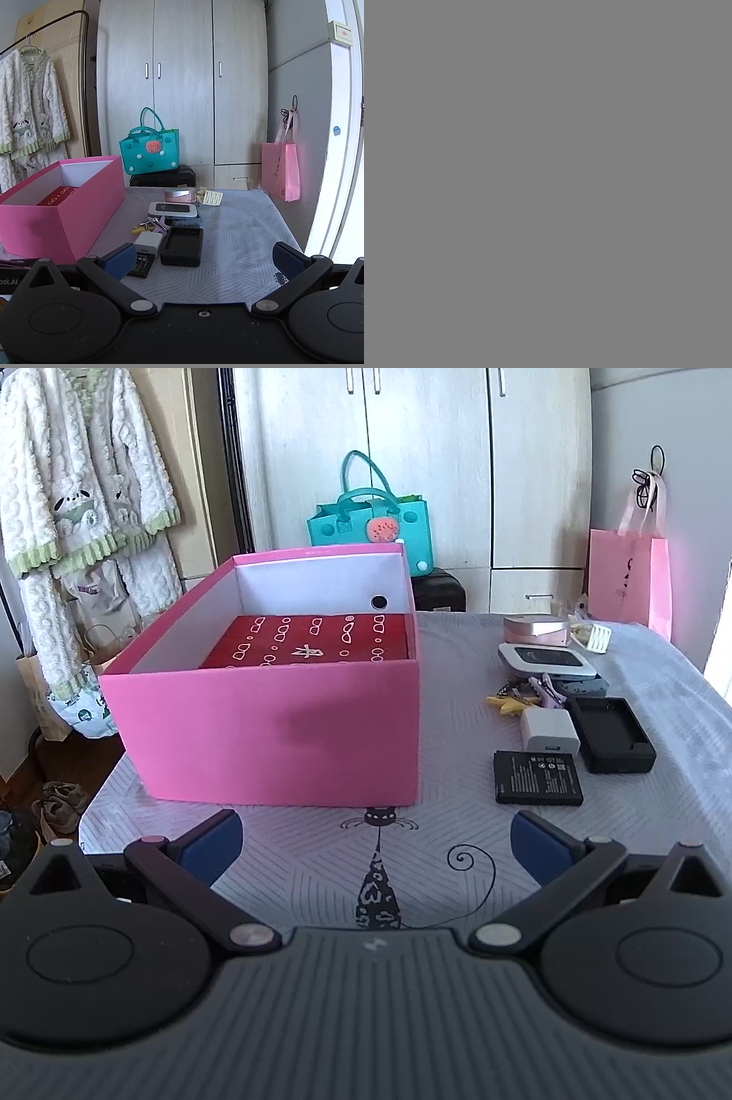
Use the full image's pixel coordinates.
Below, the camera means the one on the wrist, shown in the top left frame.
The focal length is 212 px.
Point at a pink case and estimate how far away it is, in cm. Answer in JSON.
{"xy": [179, 196], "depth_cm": 46.3}
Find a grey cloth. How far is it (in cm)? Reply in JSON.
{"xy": [243, 227], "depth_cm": 40.2}
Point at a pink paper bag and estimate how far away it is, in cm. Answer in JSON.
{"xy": [287, 170], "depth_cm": 89.8}
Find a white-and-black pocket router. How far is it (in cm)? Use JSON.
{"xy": [173, 209], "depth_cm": 41.9}
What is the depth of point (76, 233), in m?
0.284
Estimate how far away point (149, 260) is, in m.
0.303
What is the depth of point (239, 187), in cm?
144.1
